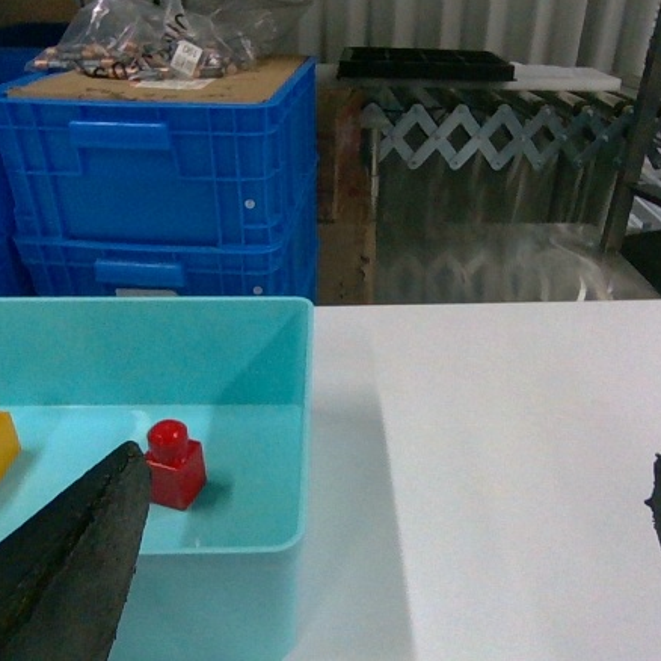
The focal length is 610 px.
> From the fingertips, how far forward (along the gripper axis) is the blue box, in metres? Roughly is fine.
0.32
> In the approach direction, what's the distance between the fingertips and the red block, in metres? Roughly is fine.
0.21
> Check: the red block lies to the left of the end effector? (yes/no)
yes
